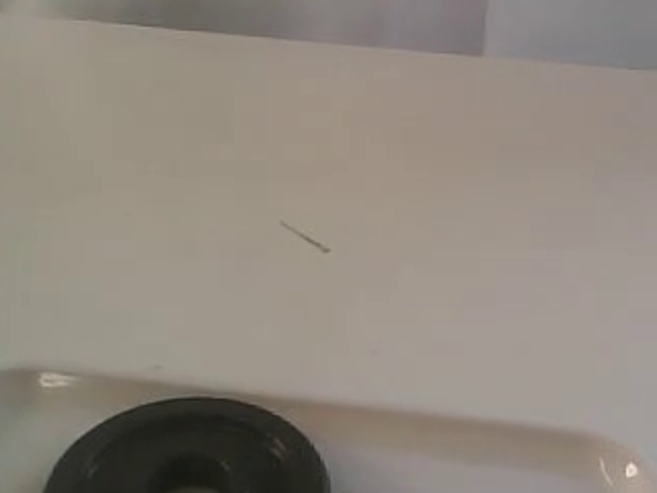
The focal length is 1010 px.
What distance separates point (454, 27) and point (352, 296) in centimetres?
31.5

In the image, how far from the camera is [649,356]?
42.7 cm

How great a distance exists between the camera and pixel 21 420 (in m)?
0.388

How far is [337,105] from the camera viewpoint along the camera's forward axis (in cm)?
63.9

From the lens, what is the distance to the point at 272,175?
56.0 cm

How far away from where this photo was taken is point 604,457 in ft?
1.225

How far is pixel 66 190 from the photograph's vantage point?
1.779ft

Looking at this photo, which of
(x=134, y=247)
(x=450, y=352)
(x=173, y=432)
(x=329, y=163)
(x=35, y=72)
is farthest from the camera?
(x=35, y=72)

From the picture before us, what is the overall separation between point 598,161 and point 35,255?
1.029 ft

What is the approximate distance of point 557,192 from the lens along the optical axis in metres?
0.550

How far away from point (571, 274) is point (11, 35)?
44.4 cm

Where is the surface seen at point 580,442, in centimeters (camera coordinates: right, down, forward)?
(9.6, 7.5, 37.9)

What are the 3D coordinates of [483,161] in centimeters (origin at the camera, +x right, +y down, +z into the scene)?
(8.9, -4.9, 57.9)

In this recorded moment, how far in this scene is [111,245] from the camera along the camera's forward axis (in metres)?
0.496

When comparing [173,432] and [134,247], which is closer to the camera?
[173,432]

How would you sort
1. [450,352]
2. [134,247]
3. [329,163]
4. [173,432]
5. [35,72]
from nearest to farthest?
[173,432]
[450,352]
[134,247]
[329,163]
[35,72]

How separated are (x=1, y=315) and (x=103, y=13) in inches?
14.43

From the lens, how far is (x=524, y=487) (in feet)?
1.184

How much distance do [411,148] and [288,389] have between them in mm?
226

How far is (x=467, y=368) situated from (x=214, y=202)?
181mm

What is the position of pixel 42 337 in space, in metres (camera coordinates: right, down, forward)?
(-0.121, 0.039, 0.433)

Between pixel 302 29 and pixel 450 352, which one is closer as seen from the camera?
pixel 450 352

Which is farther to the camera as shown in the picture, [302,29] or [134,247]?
[302,29]
